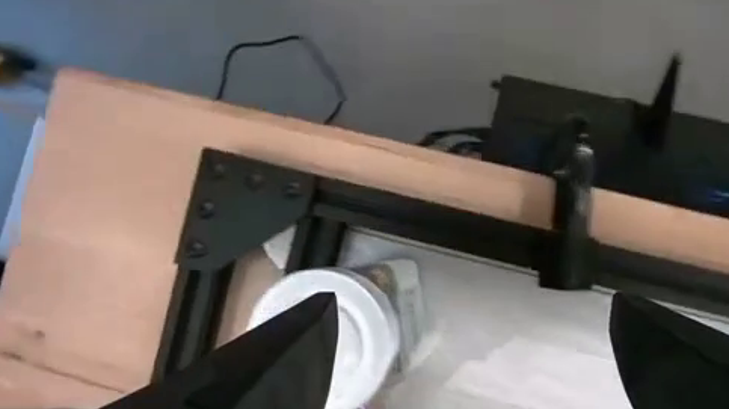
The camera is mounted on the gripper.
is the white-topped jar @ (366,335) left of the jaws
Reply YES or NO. YES
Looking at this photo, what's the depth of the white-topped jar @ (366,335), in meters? about 0.144 metres
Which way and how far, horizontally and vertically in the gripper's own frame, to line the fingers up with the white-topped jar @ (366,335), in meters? left by 0.030 metres, then down by 0.022 metres
